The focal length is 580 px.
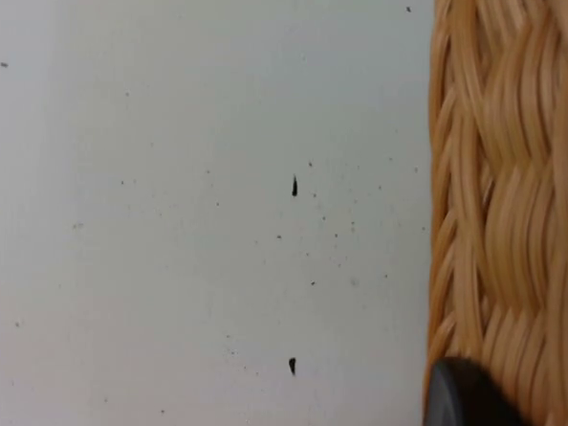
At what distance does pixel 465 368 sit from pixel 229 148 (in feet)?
0.330

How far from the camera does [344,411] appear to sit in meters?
0.184

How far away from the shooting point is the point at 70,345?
15.7cm

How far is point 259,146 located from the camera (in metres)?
0.185

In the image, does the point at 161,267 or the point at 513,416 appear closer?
the point at 513,416

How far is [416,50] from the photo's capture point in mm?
203

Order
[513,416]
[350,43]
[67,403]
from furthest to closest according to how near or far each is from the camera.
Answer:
[350,43] → [67,403] → [513,416]

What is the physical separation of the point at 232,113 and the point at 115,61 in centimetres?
3.7

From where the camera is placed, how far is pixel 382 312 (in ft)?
0.627

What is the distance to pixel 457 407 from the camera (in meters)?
0.093

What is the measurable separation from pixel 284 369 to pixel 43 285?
7.4 centimetres

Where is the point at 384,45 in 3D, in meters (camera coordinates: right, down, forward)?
(0.034, -0.056, 0.199)

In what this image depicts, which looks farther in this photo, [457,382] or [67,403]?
[67,403]

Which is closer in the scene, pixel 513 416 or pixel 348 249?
pixel 513 416

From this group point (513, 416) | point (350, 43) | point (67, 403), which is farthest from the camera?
point (350, 43)

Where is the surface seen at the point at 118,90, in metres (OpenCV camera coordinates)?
(-0.047, -0.035, 0.169)

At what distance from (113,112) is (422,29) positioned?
0.108 m

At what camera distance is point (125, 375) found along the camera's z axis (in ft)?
0.532

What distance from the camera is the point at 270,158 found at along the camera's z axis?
0.607 ft

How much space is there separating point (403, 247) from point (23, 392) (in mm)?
121

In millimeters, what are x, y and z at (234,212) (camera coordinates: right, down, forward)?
(-15, 0, 180)

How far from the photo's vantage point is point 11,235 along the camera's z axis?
0.154m

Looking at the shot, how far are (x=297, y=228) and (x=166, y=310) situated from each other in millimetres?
47
